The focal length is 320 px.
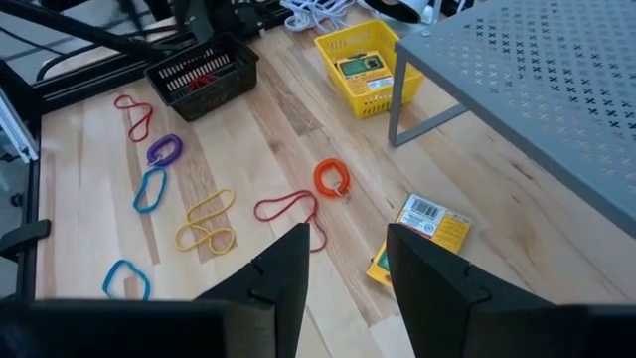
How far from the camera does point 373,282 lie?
336 millimetres

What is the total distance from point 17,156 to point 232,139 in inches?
14.08

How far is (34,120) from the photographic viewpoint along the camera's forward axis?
542 mm

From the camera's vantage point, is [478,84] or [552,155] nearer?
[552,155]

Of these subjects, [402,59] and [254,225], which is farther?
[254,225]

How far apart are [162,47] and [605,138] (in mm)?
630

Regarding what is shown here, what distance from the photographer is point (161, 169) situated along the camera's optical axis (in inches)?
17.89

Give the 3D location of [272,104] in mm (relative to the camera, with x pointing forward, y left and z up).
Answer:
(506, 72, 119)

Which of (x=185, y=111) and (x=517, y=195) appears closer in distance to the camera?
(x=517, y=195)

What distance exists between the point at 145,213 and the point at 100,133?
0.645 feet

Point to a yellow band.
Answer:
(208, 234)

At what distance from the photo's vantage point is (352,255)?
35.6 centimetres

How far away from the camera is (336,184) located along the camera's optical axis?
1.342 feet

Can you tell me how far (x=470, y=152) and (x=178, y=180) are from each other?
1.280 feet

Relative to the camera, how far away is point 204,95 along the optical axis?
0.480 m

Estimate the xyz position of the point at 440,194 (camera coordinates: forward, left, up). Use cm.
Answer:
(38.6, -14.6, -1.6)

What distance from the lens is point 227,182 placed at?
0.430 meters

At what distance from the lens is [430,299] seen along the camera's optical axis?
73 millimetres
